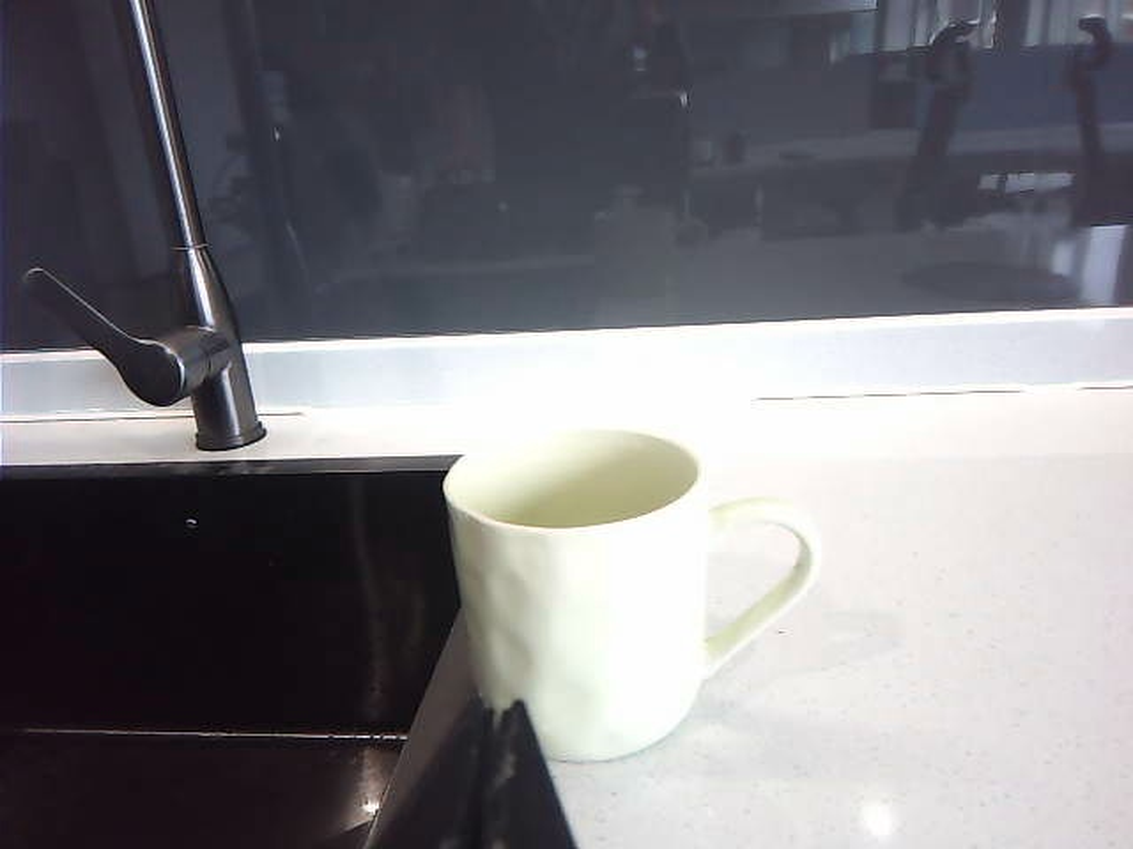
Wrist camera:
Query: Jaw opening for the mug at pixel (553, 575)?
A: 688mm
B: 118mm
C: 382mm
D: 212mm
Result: B
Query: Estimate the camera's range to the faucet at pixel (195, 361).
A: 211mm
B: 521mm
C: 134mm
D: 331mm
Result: B
